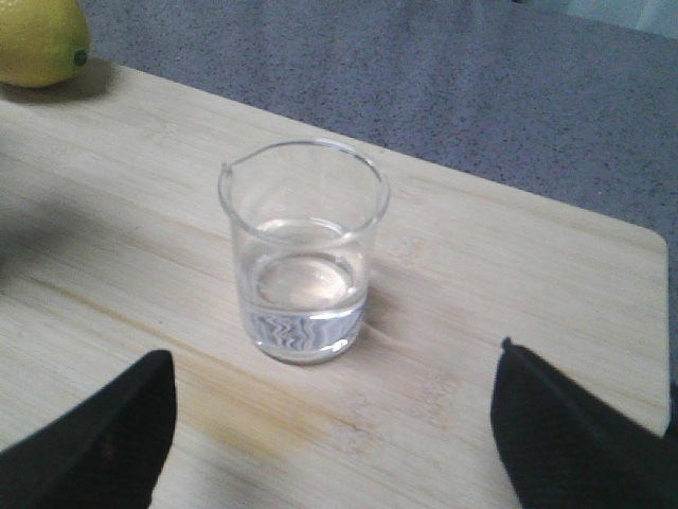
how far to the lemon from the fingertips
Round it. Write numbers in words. twenty-four centimetres
